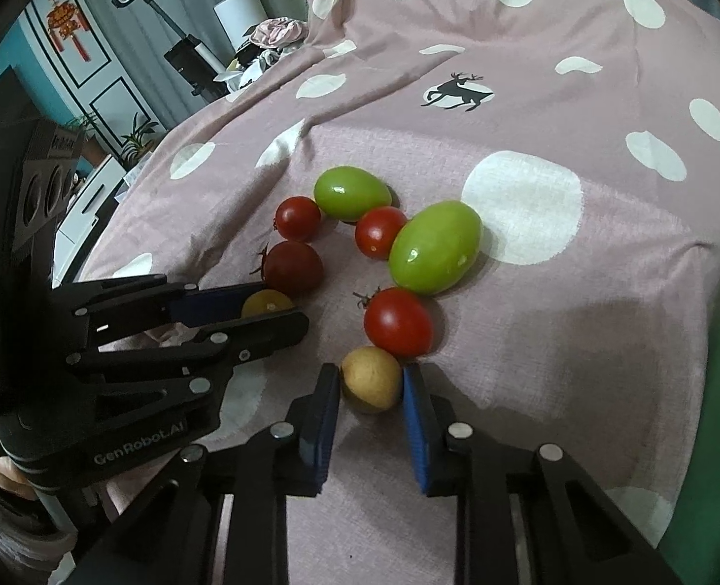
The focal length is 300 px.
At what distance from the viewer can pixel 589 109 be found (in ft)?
0.599

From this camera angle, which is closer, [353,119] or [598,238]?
[598,238]

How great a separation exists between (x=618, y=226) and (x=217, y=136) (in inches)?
17.01

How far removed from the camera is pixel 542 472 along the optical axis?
0.053m

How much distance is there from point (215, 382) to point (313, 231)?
11.4 centimetres

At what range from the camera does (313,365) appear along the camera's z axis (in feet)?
0.466

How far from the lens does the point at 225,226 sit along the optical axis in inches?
7.31

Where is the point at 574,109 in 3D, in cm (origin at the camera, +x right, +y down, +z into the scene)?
(19.4, -17.1, 18.7)

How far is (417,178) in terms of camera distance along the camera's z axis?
17.0cm

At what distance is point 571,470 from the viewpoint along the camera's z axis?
0.051 meters

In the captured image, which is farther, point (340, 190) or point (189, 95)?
point (189, 95)

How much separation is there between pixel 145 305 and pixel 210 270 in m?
0.066

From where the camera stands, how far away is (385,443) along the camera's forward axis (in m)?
0.113

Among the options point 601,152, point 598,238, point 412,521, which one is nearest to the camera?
point 412,521

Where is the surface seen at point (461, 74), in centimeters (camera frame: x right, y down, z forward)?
(11.1, -24.7, 26.1)

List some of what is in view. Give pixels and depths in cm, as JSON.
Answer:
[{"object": "red tomato", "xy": [397, 322], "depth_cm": 11.8}, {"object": "pale yellow fruit", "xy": [372, 386], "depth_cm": 10.7}]

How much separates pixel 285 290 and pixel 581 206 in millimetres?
164

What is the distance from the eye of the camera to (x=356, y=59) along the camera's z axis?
34.3 centimetres
